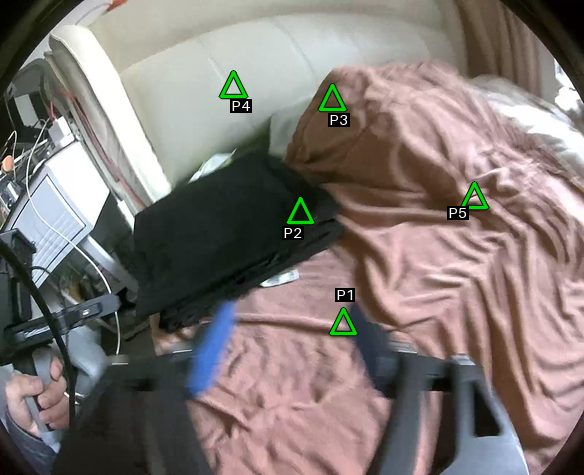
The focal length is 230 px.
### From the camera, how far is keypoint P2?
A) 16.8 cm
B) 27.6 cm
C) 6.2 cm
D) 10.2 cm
B

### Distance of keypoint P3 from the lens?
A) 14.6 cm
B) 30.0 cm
B

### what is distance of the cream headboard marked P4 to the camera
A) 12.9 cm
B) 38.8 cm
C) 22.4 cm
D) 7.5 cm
B

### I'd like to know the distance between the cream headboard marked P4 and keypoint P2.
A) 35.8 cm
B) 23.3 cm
A

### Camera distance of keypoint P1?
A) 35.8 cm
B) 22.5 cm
B

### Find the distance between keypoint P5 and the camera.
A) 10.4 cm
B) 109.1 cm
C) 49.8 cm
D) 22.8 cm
D

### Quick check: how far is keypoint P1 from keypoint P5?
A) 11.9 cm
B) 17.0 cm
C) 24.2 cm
C

